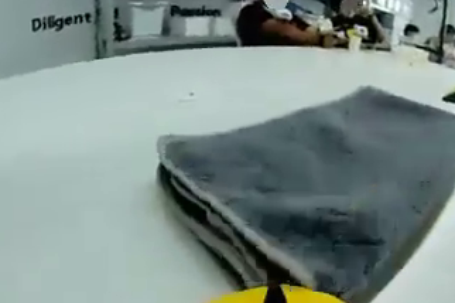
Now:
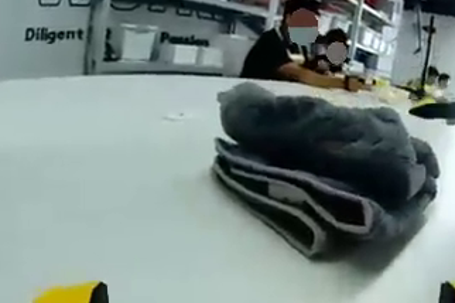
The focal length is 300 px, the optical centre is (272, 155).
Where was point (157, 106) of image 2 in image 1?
[168, 84]
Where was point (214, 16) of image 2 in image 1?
out of view
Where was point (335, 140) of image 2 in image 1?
moved
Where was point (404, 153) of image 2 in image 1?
moved
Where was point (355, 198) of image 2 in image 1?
moved
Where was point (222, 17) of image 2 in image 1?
out of view
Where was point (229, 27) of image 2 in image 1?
out of view
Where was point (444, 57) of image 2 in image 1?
out of view
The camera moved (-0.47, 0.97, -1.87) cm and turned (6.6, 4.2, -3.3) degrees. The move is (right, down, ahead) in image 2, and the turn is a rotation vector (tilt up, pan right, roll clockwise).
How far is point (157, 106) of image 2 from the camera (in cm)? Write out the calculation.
Match in image 1: (168, 84)
Lens distortion: too large to triangulate
Depth ~ 52.4 cm
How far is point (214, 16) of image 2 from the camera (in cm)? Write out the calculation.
Match in image 1: out of view, so can't triangulate
Depth ~ 285.8 cm
